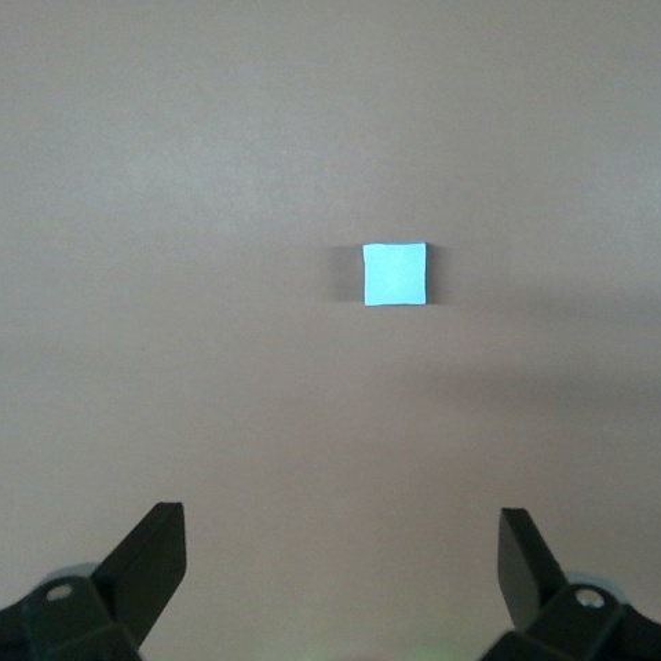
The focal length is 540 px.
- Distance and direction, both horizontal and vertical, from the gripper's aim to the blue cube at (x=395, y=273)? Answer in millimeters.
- right 29 millimeters, then up 92 millimeters
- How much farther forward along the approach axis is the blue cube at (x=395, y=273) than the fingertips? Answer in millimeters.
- ~366 millimeters
